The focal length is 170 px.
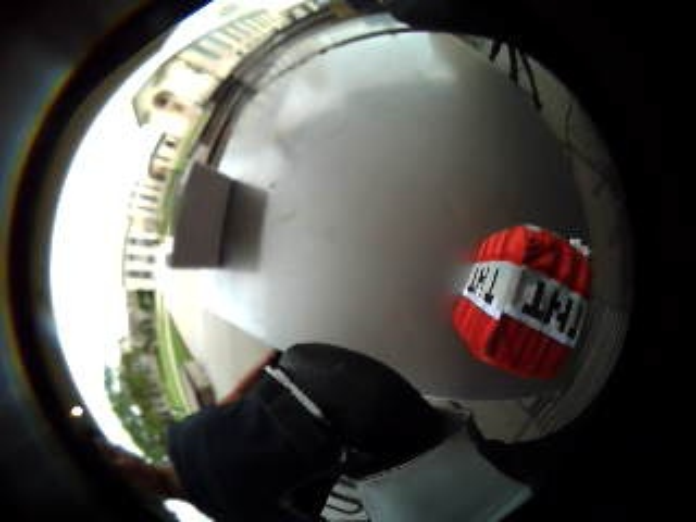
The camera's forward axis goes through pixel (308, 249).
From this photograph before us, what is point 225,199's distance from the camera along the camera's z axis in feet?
1.680

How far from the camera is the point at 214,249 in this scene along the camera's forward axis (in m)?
0.482

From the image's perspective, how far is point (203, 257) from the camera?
450mm

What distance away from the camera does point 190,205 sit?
42.1 centimetres

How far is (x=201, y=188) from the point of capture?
0.445 metres

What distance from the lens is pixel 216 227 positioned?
49.0 centimetres

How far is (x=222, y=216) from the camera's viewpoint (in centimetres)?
51.0

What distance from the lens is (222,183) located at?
50.3 cm

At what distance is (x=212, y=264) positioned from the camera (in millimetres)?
473
